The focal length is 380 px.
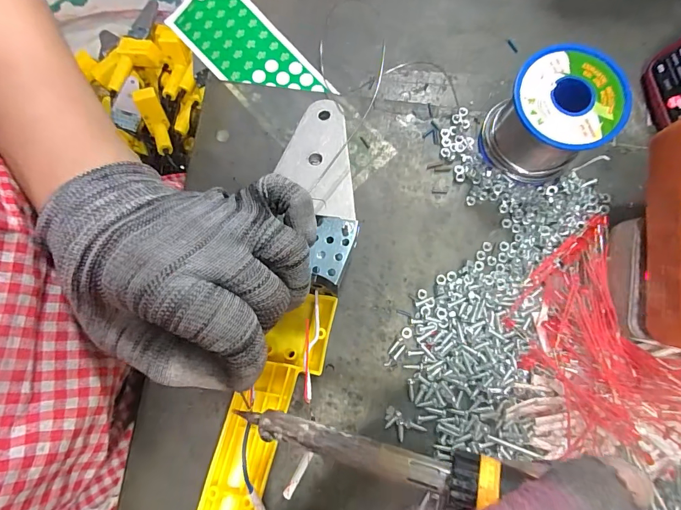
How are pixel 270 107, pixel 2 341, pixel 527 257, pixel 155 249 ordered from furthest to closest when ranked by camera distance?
pixel 270 107 > pixel 527 257 > pixel 2 341 > pixel 155 249

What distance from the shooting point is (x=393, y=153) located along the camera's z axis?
0.285m

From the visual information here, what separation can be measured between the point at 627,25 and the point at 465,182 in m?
0.195

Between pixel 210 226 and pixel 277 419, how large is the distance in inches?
3.63

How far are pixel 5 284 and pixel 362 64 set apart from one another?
0.874 ft

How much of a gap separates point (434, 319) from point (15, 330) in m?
0.229

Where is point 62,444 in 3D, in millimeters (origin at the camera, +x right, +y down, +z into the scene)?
(-130, 88, 180)

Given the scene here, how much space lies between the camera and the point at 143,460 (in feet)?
0.820

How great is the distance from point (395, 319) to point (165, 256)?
16.2 centimetres

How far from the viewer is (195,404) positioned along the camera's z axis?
25.4 cm

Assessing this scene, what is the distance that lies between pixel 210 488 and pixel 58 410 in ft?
0.285

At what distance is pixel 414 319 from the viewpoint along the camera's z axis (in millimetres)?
263

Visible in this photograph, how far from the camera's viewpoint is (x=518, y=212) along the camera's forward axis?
10.74 inches

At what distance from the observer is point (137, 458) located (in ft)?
0.825

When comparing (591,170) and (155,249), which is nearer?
(155,249)

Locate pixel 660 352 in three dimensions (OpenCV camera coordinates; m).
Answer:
(0.201, 0.061, 0.242)

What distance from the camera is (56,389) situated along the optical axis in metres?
0.187

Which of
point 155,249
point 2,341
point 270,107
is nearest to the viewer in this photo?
point 155,249

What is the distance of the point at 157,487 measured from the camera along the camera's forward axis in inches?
9.68

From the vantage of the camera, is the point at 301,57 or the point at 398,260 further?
the point at 301,57

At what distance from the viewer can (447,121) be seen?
290 millimetres

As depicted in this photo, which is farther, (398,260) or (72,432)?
(398,260)

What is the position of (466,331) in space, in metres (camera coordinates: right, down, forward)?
(0.084, 0.051, 0.256)
